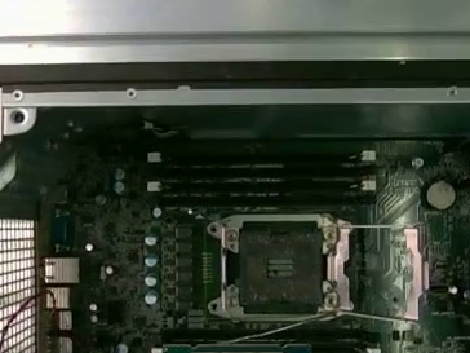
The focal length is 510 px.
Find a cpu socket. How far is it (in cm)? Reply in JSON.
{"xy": [282, 261], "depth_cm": 36.4}
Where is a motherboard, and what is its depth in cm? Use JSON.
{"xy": [336, 246], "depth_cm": 35.8}
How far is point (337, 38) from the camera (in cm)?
39.0
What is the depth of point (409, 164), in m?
0.365
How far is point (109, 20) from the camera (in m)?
0.394
